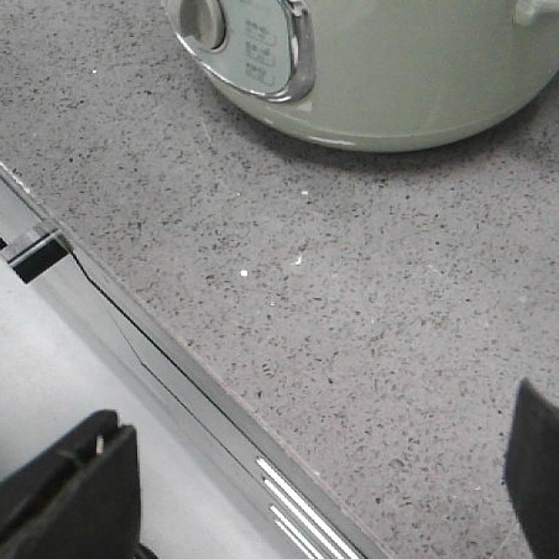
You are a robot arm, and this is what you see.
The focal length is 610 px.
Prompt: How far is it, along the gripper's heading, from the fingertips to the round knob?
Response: Approximately 225 millimeters.

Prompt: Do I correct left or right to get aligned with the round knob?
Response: Easy: left.

